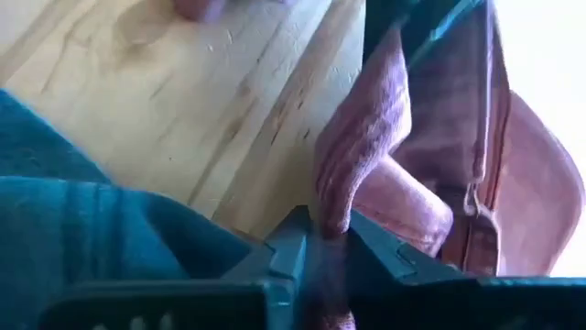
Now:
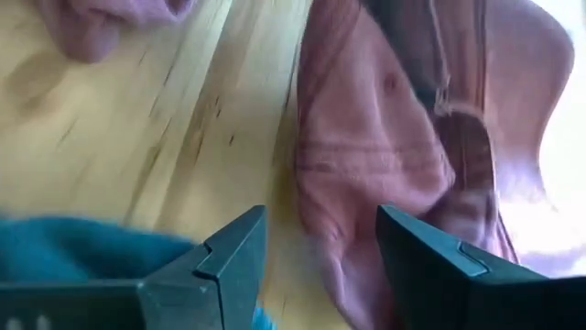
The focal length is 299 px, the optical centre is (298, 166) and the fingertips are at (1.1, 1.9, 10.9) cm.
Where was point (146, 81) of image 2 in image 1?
[241, 53]
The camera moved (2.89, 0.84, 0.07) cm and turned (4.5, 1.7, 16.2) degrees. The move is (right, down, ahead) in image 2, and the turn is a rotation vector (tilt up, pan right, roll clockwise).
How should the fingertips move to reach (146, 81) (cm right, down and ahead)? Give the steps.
Match in image 1: (241, 53)
Lens distortion: small
Corrected for the turn = (241, 53) rotated by (-4.5, -1.7, -16.2) degrees = (208, 99)
Parallax in x = 208 - 146 = 62 px
Pixels from centre = 208 - 298 = -90 px
Depth = (focal length * move right - pixels from centre * move ahead) / parallax = (299 * 2.89 - (-90) * 0.07) / 62 = (864.11 - (-6.3)) / 62 = 870.41 / 62 = 14.0 cm
Right of the camera = (x - centre x) * depth / focal length = (146 - 298) * 14.0 / 299 = -7.1 cm
Down from the camera = (y - centre y) * depth / focal length = (81 - 166) * 14.0 / 299 = -4.0 cm
Offset = (right, down, depth) - fingertips = (-7.1, -4.0, 14.0) - (1.1, 1.9, 10.9) = (-8.2, -5.9, 3.1) cm
Between the fingers? no
